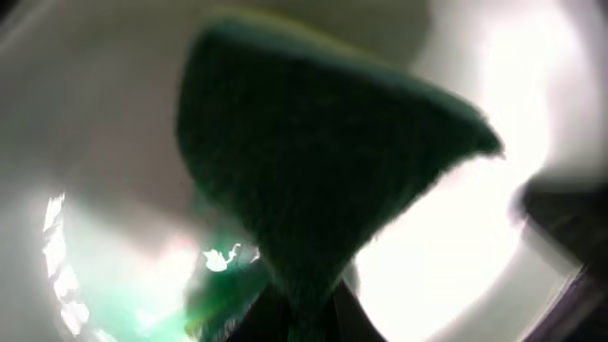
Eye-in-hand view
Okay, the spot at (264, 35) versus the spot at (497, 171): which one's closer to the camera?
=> spot at (264, 35)
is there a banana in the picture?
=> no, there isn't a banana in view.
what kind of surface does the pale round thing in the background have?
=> smooth and shiny
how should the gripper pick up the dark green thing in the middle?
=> pinch it gently and lift slowly
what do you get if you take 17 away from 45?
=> 45 minus 17 is 28.
